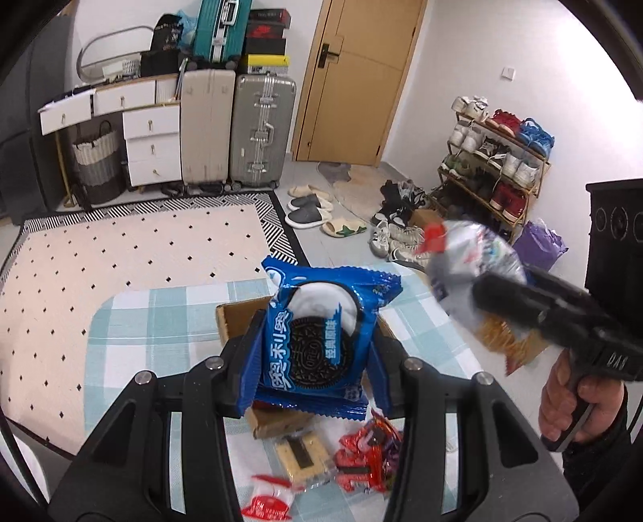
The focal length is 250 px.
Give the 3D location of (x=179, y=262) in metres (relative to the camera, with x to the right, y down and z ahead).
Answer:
(-0.717, 0.040, 1.190)

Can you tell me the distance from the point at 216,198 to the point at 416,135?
83.70 inches

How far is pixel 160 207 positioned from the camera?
4.842 feet

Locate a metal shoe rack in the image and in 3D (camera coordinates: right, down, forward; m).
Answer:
(485,202), at (1.253, -0.376, 1.456)

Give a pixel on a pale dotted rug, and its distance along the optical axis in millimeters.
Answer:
[133, 257], 1117 millimeters

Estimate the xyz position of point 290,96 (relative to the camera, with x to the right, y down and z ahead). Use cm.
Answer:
(-14.9, -102.4, 136.2)

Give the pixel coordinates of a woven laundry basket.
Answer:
(97,163)

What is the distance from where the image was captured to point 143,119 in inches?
42.63

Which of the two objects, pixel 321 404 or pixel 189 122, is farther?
pixel 189 122

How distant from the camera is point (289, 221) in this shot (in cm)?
162.0

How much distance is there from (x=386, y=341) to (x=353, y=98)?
256.0cm

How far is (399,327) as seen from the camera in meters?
0.527

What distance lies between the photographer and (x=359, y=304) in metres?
0.093

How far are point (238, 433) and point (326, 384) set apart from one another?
12.91 inches

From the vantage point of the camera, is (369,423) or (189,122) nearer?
(369,423)

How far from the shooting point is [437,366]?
1.497ft

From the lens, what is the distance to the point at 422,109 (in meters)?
2.125

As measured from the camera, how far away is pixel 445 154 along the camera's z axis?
1.998 metres

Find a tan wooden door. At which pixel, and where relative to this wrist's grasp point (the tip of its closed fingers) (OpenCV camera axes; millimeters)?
[354, 80], offset (393, -1705, 1795)

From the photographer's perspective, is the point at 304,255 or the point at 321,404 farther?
the point at 304,255

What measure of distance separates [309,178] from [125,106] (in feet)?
5.528
